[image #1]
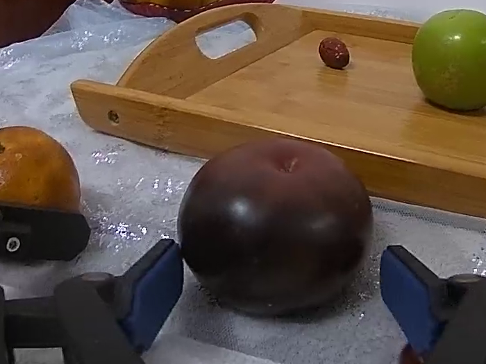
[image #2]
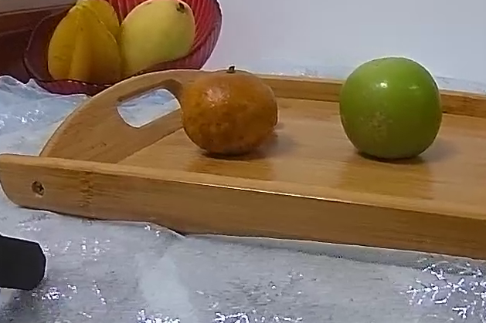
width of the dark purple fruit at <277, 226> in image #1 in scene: 6.1 centimetres
